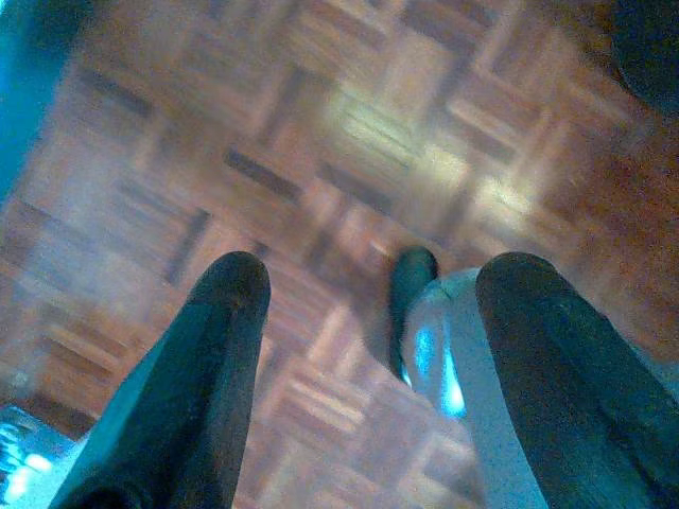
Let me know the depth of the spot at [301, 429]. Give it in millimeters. Along the camera's viewing axis, the spot at [301, 429] is 667 millimeters out.
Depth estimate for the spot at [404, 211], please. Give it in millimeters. In this image, the depth of the spot at [404, 211] is roughly 622 millimeters.
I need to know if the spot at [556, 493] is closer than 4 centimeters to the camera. No
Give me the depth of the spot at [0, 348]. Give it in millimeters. The range from the camera to the spot at [0, 348] is 655 millimeters.
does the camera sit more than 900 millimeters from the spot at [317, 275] No
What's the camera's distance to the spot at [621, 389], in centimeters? The distance from the camera to the spot at [621, 389] is 5.9 centimeters.
